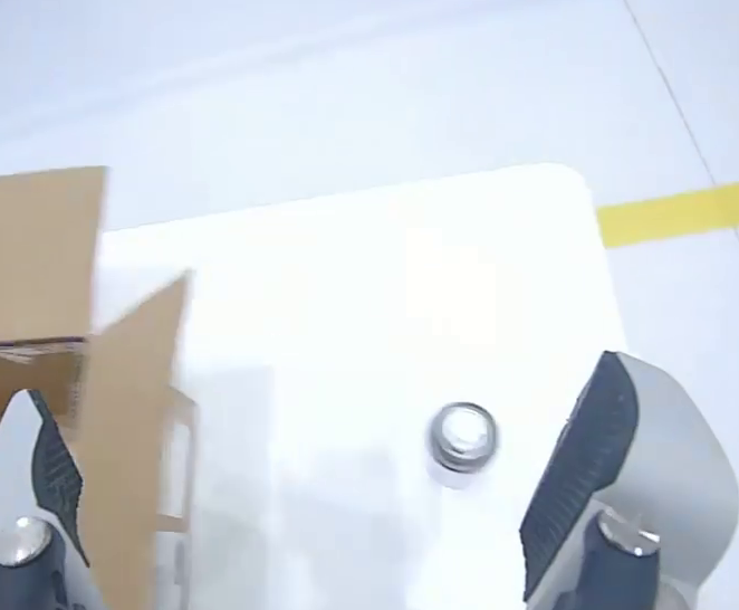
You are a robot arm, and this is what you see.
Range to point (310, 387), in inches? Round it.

18 inches or so.

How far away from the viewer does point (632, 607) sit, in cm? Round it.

Roughly 7 centimetres from the viewpoint.

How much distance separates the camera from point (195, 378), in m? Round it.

I'd estimate 0.47 metres.

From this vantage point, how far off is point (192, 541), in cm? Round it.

Roughly 41 centimetres.

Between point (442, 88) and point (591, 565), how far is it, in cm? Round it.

Approximately 138 centimetres.

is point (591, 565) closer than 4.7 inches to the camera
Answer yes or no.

Yes

